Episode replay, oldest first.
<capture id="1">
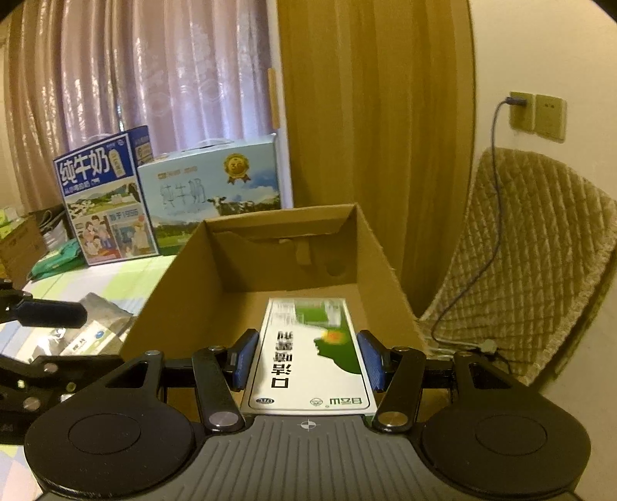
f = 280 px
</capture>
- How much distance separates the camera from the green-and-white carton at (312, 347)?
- 11.7 centimeters
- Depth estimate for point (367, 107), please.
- 57.8 centimeters
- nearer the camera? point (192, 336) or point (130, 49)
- point (192, 336)
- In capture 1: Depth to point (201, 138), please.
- 128.4 centimeters
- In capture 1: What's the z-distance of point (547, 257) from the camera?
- 39.5 centimeters
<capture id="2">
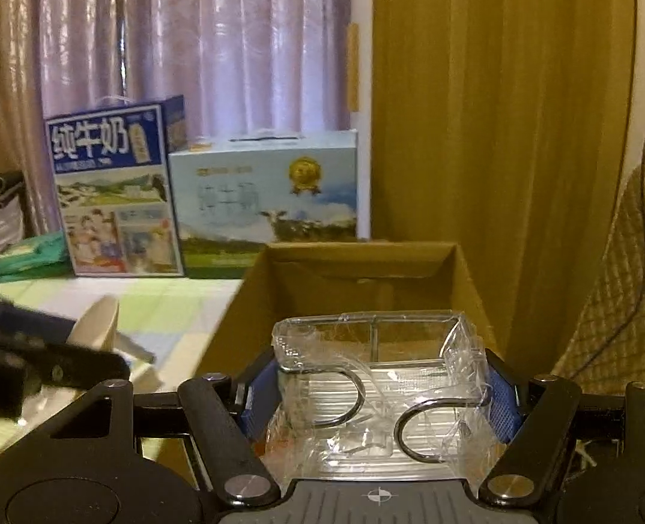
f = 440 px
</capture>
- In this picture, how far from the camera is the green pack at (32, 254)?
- 69.0 centimeters
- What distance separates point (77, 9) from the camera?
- 130.3 centimeters
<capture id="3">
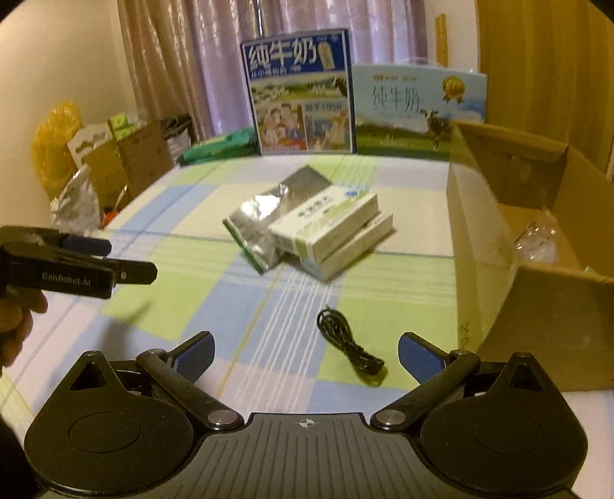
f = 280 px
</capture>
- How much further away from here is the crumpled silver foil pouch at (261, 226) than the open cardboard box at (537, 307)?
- 21.5 centimeters
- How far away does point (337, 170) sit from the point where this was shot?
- 52.3 centimeters
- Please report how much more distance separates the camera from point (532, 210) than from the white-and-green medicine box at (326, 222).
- 6.0 centimeters
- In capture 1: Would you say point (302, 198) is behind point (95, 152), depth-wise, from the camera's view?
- yes
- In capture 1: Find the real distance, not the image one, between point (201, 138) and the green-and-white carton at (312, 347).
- 145.2 centimeters
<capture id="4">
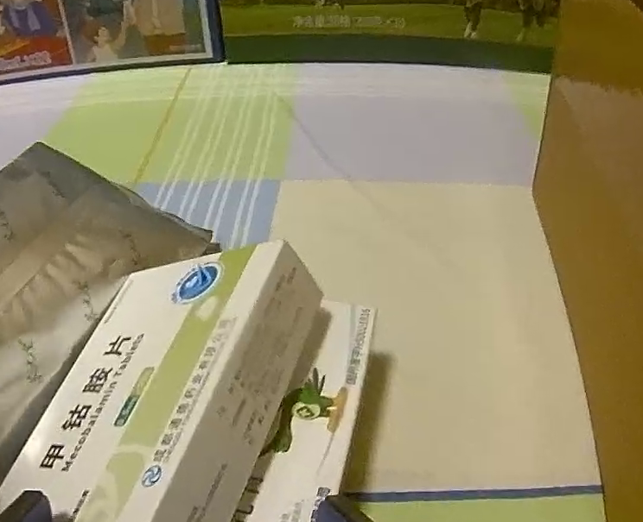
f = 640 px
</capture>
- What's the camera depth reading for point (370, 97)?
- 39.6 centimeters
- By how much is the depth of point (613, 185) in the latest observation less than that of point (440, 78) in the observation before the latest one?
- 20.5 centimeters
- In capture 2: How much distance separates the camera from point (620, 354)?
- 63.3 centimeters
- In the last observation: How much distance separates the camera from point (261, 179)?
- 32.6 centimeters
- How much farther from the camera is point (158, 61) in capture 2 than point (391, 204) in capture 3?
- 99.8 centimeters
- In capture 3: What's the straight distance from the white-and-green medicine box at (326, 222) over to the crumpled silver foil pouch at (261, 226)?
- 8.3 centimeters
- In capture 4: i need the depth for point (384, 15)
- 41.1 centimeters
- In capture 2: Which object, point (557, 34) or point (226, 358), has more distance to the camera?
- point (557, 34)
